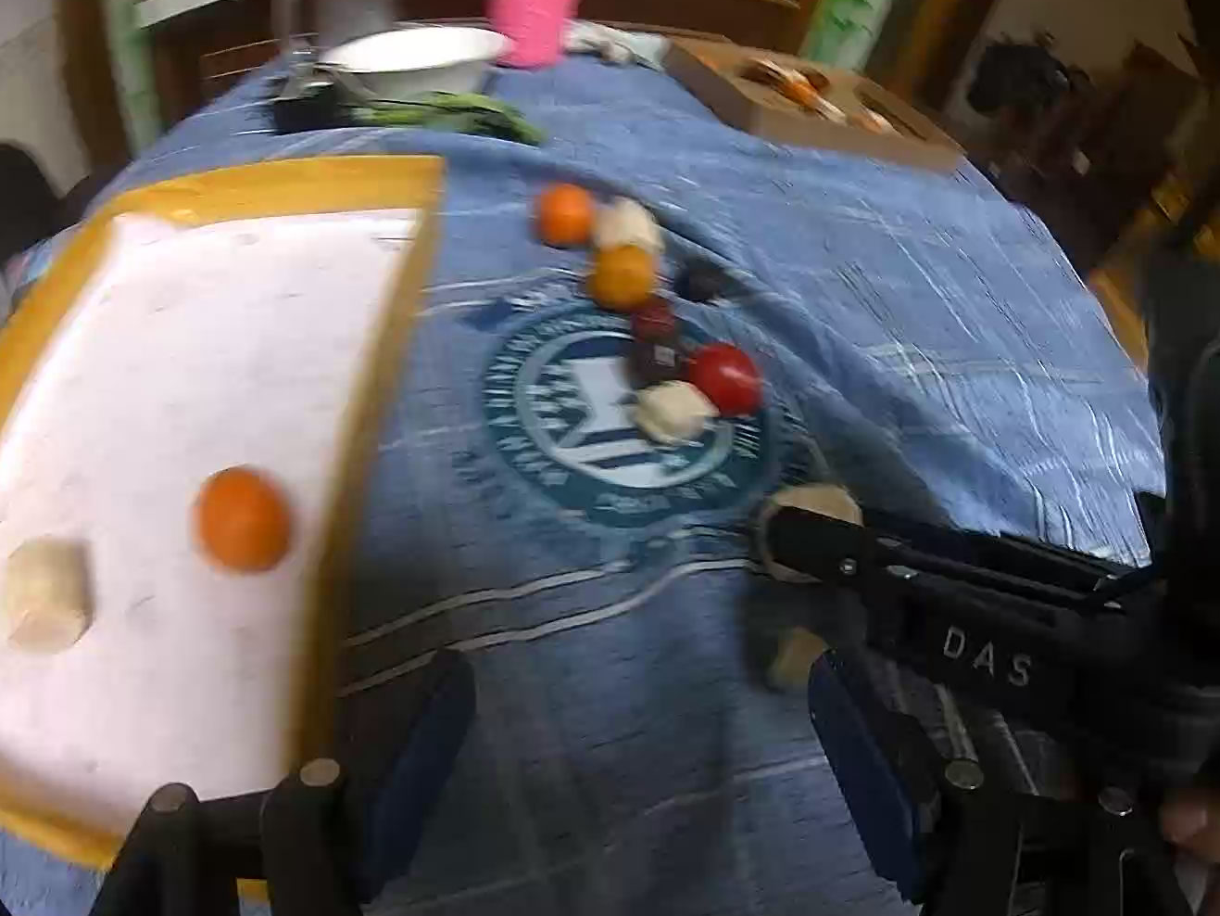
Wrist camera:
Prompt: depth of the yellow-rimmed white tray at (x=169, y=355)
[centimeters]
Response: approximately 19.5 centimeters

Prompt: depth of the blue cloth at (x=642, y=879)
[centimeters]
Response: approximately 13.7 centimeters

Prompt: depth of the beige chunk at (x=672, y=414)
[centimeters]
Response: approximately 20.9 centimeters

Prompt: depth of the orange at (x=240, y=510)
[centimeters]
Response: approximately 14.4 centimeters

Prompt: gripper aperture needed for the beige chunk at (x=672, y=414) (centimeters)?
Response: approximately 2.7 centimeters

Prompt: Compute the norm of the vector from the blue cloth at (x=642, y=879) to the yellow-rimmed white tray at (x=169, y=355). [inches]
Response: approximately 11.5 inches

